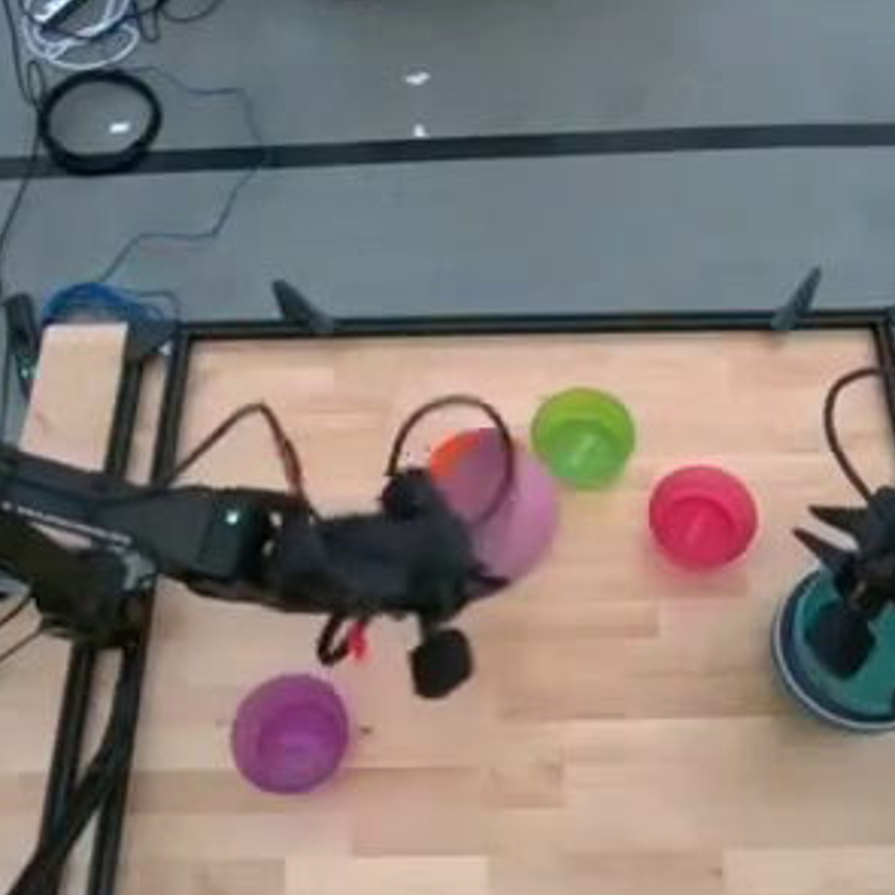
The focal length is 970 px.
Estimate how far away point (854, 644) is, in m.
0.694
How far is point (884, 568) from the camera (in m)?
0.642
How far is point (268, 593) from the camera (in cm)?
67.0
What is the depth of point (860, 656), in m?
0.705
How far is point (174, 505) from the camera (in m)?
0.682
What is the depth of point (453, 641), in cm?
74.1
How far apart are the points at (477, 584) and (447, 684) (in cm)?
9.7
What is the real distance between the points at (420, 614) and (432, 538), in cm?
8.0
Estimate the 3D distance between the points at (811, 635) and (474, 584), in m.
0.274
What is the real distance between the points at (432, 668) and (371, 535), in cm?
13.5
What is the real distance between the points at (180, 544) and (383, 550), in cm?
14.2
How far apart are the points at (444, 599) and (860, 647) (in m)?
0.316
